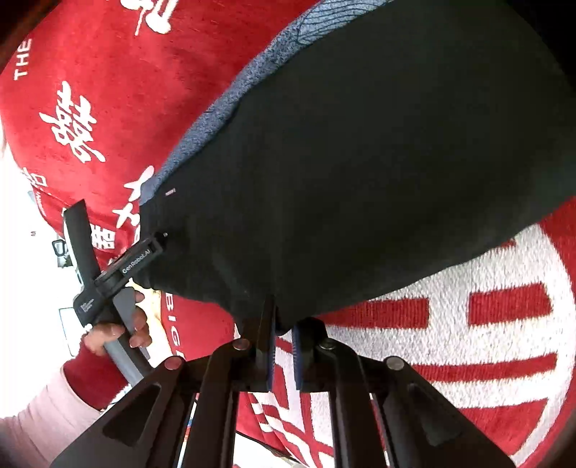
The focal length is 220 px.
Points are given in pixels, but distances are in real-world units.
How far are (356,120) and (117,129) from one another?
1.062 ft

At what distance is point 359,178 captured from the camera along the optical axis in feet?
0.325

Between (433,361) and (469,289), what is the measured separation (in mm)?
43

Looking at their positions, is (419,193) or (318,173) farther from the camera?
(318,173)

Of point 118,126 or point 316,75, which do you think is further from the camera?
point 118,126

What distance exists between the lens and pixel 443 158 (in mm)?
71

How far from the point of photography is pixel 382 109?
8.4cm

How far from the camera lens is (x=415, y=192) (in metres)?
0.083

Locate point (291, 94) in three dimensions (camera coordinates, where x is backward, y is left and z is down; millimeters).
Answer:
(-119, -5, -96)

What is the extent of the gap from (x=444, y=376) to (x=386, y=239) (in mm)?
85

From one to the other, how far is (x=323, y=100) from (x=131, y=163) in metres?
0.363

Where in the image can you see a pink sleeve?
(36,414)

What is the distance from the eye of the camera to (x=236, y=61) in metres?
0.157

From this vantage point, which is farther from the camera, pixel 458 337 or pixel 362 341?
pixel 362 341

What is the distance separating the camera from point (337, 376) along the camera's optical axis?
0.061 m

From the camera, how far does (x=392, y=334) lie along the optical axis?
0.332 feet

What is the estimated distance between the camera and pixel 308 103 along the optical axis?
11.1cm

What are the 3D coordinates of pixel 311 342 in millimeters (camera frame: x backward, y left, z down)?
(-82, -11, 40)

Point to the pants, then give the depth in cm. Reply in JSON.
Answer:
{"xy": [378, 162], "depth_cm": 9.2}
